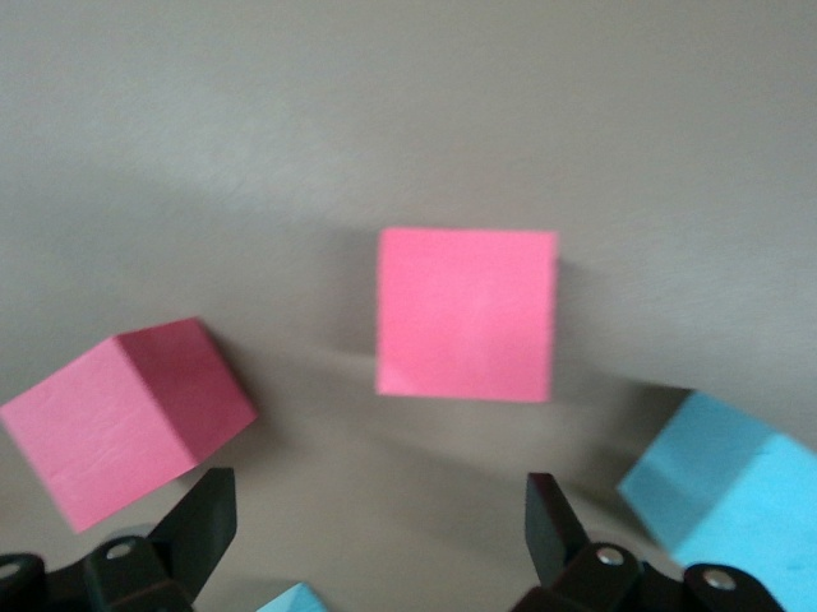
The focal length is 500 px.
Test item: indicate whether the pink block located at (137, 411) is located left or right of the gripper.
Easy: left.
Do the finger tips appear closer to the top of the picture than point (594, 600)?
Yes.
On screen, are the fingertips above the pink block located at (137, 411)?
No.
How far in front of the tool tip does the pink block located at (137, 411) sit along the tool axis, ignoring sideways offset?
Looks like 2.1 cm.
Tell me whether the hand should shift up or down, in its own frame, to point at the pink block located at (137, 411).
Shift up.
